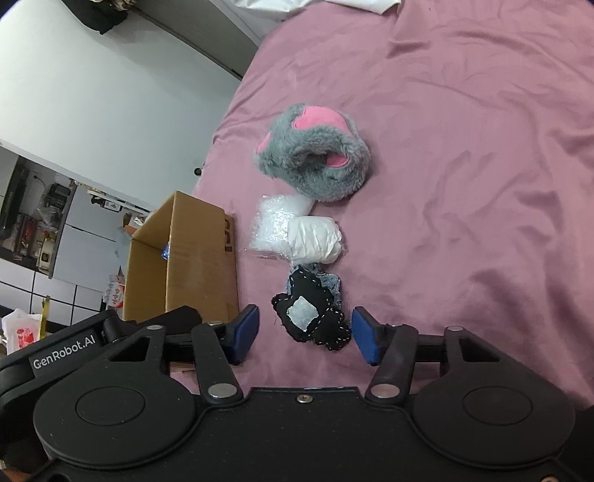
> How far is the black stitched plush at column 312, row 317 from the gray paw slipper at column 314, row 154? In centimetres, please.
12.3 centimetres
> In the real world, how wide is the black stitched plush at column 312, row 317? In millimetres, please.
58 millimetres
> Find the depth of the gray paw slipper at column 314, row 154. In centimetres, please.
20.7 centimetres
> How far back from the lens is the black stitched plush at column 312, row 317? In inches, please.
7.8 inches
